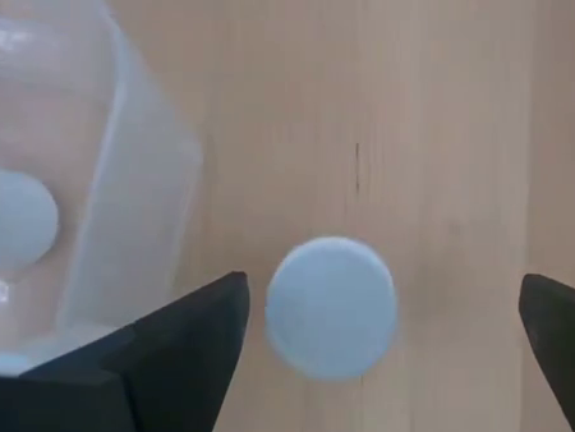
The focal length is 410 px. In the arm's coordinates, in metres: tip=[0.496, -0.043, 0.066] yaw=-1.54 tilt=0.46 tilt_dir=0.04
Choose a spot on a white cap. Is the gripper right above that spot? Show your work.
White cap: pixel (330, 293)
Going straight down, the gripper lands at: (387, 297)
Gap right in the image ~ -0.015 m
Gap up in the image ~ 0.001 m
Image right, in the arm's axes = (cos(yaw), sin(yaw)) = (cos(-1.54), sin(-1.54)) = (0.031, -1.000)
Image up, in the arm's axes = (-sin(yaw), cos(yaw)) = (1.000, 0.031)
Move = gap right * image right + gap up * image up = -0.015 * (0.031, -1.000) + 0.001 * (1.000, 0.031) = (0.001, 0.015) m
New position = tip + move = (0.496, -0.043) + (0.001, 0.015) = (0.497, -0.028) m
Length of the move = sqrt(0.001**2 + 0.015**2) = 0.015 m
Lined up (within 0.02 m)? 0.015 < 0.02, so yes
